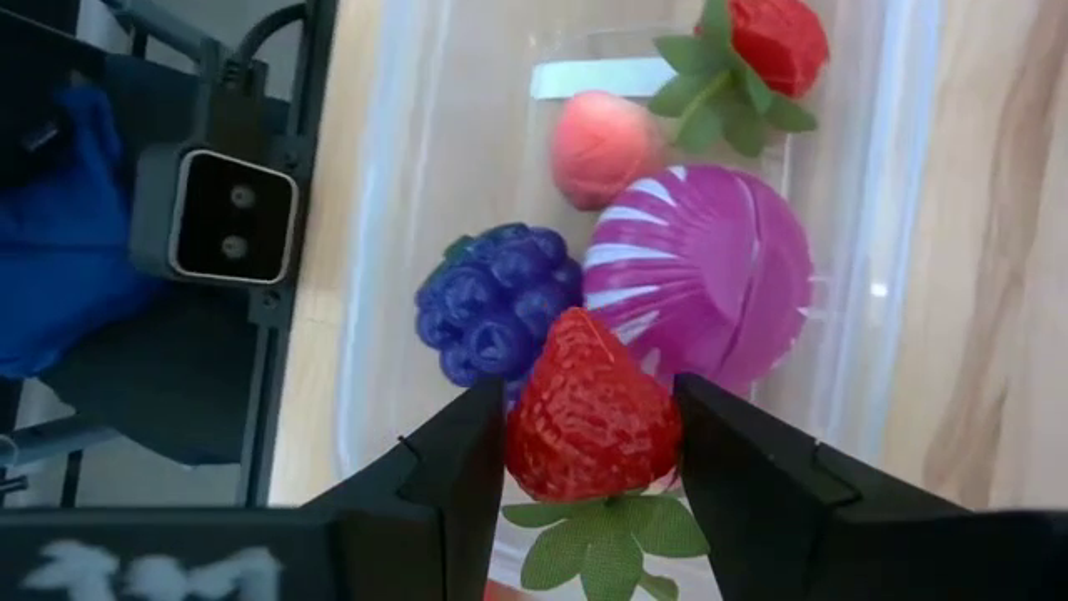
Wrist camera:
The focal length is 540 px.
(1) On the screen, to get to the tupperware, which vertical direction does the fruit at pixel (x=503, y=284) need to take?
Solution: up
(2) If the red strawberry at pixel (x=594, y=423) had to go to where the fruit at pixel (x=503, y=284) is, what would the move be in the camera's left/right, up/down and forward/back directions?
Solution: left 17 millimeters, up 24 millimeters, forward 37 millimeters
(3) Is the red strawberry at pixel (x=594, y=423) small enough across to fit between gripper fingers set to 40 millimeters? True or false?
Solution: true
